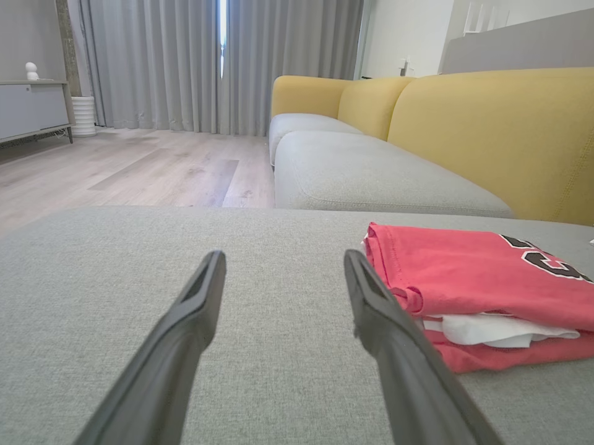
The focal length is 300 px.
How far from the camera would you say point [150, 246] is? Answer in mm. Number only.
331

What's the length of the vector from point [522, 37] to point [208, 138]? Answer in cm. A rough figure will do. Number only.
276

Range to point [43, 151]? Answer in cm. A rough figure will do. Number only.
217

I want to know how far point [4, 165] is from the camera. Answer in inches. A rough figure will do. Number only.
70

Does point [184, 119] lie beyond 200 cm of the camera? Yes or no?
yes

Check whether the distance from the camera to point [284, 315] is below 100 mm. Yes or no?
no

